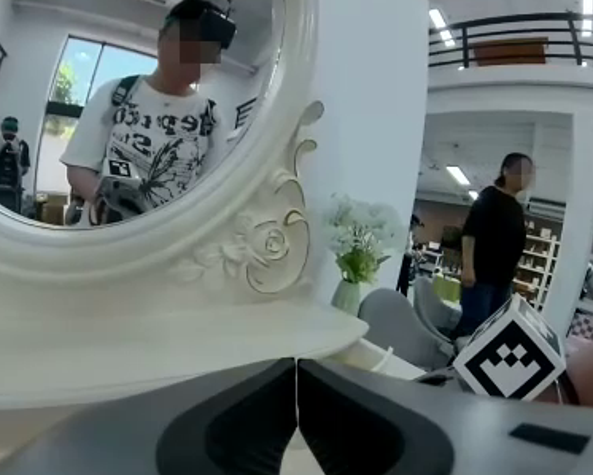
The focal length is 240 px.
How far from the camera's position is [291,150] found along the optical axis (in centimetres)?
33.6

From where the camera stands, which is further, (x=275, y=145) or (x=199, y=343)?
(x=275, y=145)

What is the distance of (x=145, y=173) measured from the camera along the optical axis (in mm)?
247

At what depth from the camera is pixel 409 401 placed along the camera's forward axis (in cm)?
6.3

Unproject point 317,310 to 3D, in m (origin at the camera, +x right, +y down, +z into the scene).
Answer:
(0.033, 0.118, 0.376)

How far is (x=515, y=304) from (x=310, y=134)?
33.1 cm

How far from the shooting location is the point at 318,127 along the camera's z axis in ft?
1.328

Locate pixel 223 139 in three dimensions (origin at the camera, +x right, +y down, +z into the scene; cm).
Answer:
(-9.4, -12.7, 29.0)

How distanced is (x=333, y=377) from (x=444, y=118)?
363.1cm

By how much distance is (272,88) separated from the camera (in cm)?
30.0

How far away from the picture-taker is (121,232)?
0.704ft

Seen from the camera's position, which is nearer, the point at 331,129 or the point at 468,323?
the point at 331,129

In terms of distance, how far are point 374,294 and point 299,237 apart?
0.468 meters

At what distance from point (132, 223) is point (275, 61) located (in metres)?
0.287

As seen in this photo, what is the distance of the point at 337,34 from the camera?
391 mm

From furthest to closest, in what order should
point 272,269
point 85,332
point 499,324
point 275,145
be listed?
1. point 272,269
2. point 275,145
3. point 85,332
4. point 499,324

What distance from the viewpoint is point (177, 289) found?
10.78 inches

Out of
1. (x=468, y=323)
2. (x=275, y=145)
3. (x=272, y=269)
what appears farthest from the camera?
(x=468, y=323)

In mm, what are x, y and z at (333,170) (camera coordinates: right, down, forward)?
(71, -130, 455)

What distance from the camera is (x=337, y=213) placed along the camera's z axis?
1.303ft

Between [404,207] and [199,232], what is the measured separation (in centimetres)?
70.1

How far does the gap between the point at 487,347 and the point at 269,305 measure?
288mm
